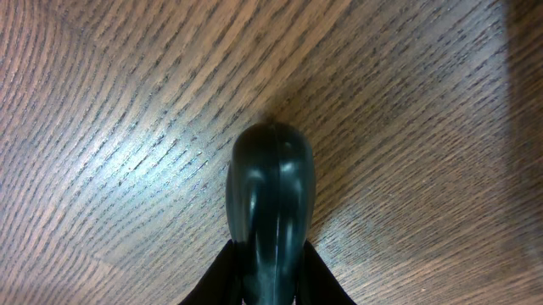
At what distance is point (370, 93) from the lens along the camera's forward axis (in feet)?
0.232

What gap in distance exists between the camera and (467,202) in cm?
8.1

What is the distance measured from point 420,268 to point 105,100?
11.6cm

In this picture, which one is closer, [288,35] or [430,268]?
[288,35]

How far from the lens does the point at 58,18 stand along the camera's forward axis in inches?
2.81

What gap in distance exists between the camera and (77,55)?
0.247 ft

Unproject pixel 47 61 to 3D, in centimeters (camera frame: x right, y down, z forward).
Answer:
(-6.3, -2.5, 7.7)

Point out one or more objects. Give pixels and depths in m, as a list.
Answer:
- wood-grain tabletop (103, 102): 0.081 m

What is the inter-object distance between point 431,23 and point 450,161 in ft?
0.123

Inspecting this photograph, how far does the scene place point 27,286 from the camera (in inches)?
4.93

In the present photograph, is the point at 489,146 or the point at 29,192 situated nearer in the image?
the point at 489,146

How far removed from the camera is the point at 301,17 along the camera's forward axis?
0.065m

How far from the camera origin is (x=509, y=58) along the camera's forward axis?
0.209 feet

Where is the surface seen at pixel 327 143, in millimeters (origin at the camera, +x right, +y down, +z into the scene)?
(17, -2, 78)

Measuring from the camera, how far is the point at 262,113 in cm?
7.6

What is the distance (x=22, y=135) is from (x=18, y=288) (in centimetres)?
8.6

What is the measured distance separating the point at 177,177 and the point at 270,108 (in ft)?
0.126
